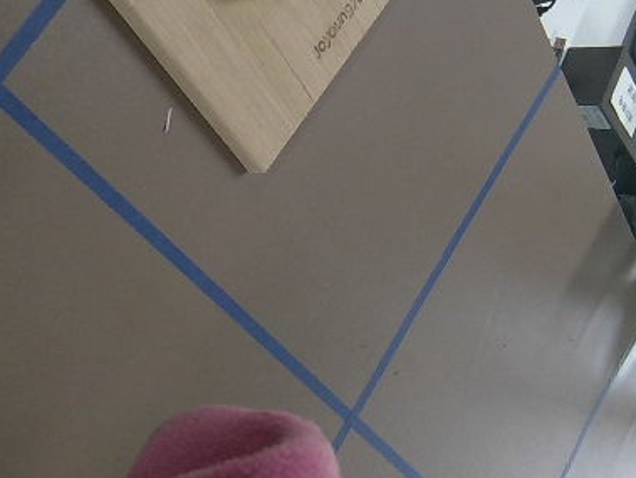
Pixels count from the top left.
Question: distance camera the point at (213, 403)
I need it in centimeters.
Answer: 53.1

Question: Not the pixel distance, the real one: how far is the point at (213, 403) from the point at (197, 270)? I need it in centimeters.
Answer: 9.7

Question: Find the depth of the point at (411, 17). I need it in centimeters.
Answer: 61.5

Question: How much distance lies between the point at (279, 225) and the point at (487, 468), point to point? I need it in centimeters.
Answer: 41.0

